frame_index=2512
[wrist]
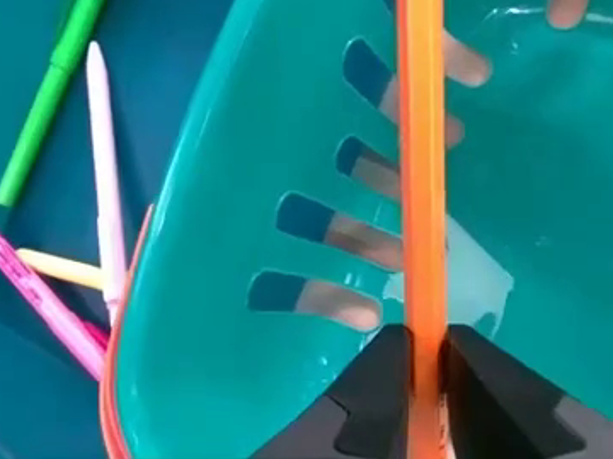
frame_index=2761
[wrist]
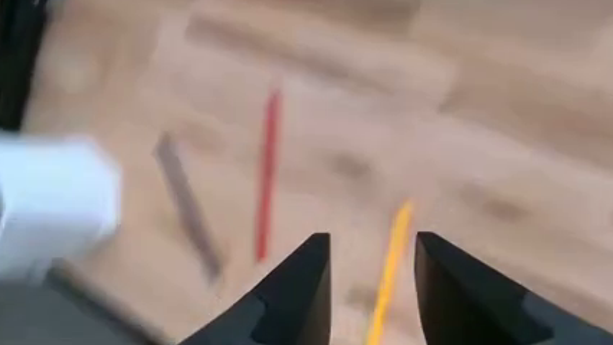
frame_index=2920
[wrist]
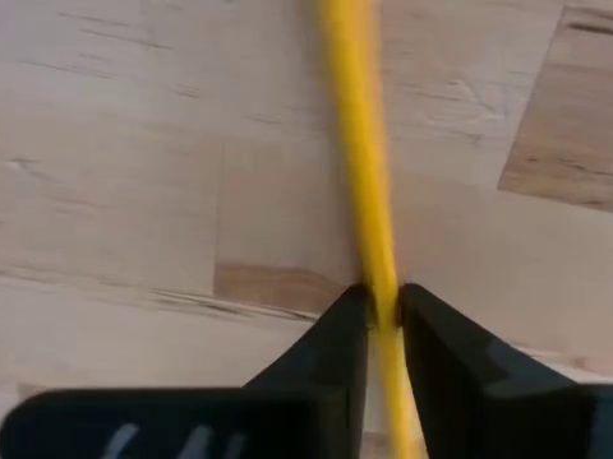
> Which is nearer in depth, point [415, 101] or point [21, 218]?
Point [415, 101].
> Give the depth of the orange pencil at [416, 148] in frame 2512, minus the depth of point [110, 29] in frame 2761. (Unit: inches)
-17.7in.
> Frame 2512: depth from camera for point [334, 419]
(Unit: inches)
Roughly 2.6in.
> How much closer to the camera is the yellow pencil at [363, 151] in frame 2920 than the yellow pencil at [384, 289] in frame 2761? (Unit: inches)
12.1in.
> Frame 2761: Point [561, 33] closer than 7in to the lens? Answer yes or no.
No.
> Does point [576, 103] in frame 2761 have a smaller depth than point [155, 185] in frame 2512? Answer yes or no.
No.
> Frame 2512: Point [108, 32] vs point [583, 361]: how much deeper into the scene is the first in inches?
Roughly 4.4in.
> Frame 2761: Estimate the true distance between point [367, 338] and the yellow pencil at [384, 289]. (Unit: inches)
Roughly 1.9in.
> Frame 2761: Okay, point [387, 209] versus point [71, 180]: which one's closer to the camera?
Point [387, 209].
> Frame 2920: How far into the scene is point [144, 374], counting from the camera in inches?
Roughly 5.1in.
